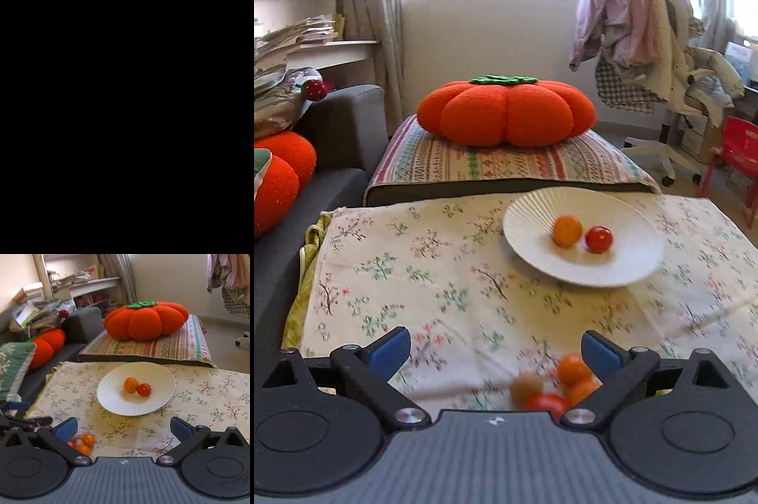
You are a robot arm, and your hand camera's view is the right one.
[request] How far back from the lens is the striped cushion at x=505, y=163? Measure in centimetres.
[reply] 48.9cm
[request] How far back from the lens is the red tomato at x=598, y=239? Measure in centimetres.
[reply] 36.3cm
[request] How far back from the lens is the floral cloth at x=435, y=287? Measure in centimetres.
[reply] 32.7cm
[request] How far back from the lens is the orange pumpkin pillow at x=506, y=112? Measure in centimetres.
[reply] 44.9cm
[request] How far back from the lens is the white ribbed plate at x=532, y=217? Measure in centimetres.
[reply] 39.6cm
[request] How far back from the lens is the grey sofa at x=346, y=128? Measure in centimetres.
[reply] 49.4cm
